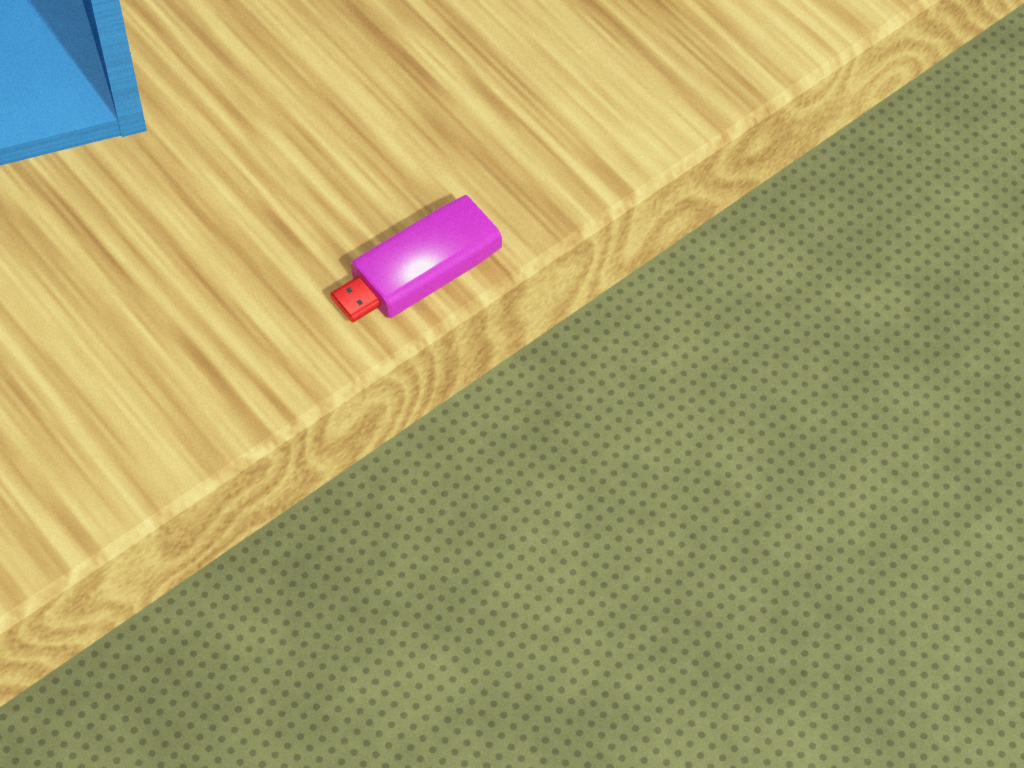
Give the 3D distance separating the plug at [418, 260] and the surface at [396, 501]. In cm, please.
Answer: ~89.4 cm
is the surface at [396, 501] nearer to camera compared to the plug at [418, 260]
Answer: no
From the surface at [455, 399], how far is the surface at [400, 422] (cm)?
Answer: ~90.7 cm
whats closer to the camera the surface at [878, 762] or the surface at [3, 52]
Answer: the surface at [3, 52]
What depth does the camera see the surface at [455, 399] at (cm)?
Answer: ~137.5 cm
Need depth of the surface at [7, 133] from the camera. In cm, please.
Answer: ~46.8 cm
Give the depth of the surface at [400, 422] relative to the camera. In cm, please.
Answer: ~46.7 cm
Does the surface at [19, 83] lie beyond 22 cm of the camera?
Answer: yes
